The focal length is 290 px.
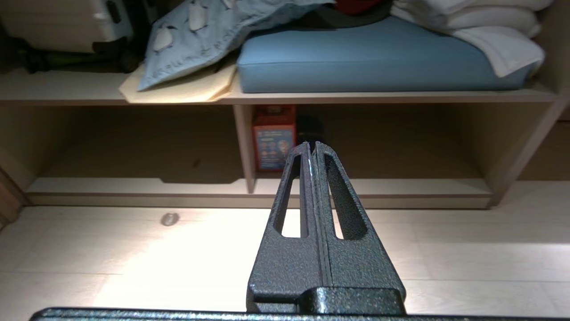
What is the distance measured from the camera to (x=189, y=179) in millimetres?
1018

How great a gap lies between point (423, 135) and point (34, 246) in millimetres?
1421

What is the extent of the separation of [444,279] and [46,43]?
1302 mm

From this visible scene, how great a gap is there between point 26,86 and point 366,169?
3.497ft

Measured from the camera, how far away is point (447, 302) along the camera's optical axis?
75.4cm

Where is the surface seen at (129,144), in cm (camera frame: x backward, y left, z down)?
(-116.0, 62.9, -7.4)

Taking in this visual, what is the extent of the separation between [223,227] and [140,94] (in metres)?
0.470

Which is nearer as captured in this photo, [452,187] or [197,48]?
[197,48]

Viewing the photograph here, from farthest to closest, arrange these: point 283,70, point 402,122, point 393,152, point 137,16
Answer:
1. point 402,122
2. point 393,152
3. point 137,16
4. point 283,70

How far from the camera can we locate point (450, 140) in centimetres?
112.8

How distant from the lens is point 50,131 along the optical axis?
1088 millimetres

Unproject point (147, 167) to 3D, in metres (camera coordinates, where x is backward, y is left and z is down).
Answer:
(-1.065, 0.509, 0.017)

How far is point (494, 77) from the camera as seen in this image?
69.8 centimetres

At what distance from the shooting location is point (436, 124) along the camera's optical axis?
1208 millimetres

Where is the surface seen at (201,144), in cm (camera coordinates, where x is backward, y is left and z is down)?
(-115.1, 33.7, -7.3)

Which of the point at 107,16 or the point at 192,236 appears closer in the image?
the point at 107,16

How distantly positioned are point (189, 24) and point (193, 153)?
48.0 centimetres

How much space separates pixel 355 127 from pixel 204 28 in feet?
2.285

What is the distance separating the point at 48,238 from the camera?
93.0 centimetres

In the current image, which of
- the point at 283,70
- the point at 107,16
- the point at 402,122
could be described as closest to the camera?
the point at 283,70

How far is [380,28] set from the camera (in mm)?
811

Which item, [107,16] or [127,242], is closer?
[107,16]

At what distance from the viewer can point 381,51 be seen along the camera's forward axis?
0.709m
